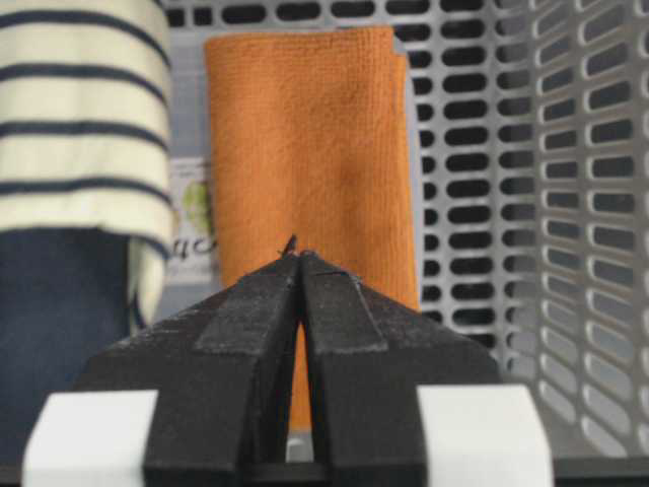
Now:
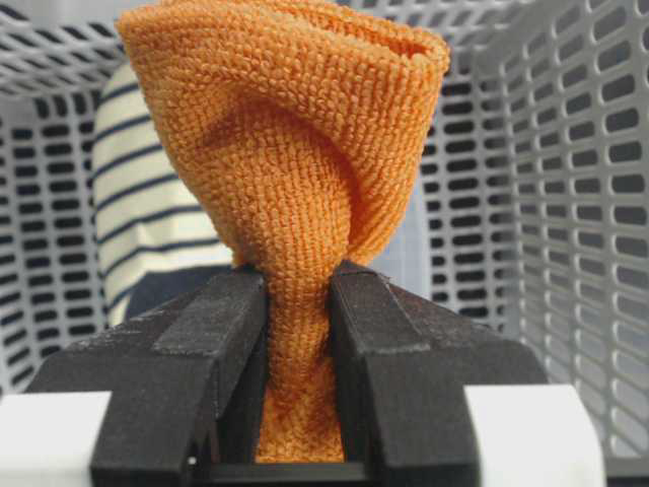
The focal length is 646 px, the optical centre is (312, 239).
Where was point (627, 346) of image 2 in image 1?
out of view
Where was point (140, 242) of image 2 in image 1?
out of view
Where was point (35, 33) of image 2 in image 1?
out of view
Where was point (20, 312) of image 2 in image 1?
out of view
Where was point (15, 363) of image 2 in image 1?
out of view
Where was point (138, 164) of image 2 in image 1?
out of view
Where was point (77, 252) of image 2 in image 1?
out of view
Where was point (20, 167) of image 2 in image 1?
out of view
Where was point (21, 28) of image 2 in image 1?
out of view
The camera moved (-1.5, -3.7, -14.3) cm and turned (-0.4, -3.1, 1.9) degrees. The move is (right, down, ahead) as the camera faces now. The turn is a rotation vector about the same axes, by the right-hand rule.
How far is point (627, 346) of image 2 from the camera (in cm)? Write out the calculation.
Same point in image 1: out of view, so can't triangulate
Depth: about 33.8 cm
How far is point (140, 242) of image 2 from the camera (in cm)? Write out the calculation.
Same point in image 1: out of view, so can't triangulate
Depth: about 38.0 cm
